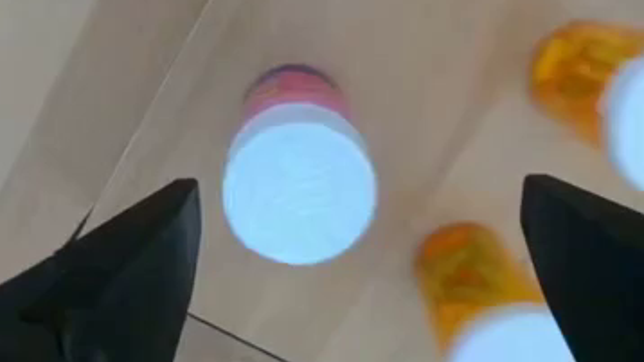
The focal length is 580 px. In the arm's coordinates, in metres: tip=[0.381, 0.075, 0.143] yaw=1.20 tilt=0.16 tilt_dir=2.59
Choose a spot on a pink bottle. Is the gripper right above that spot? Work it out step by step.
Pink bottle: at (301, 184)
Going straight down, the gripper lands at: (338, 153)
Error right in the picture ≈ -0.010 m
Error up in the picture ≈ -0.008 m
Picture right, in the arm's axes = (cos(yaw), sin(yaw)) = (cos(1.20), sin(1.20)) = (0.362, 0.932)
Picture up, in the arm's axes = (-sin(yaw), cos(yaw)) = (-0.932, 0.362)
Move = error right × picture right + error up × picture up = -0.010 × (0.362, 0.932) + (-0.008) × (-0.932, 0.362) = (0.004, -0.012) m
Goal = tip + move = (0.381, 0.075) + (0.004, -0.012) = (0.385, 0.063) m
Length of the move = √(0.004² + (-0.012)²) = 0.013 m
Lined up (within 0.02 m)? 0.013 < 0.02, so yes
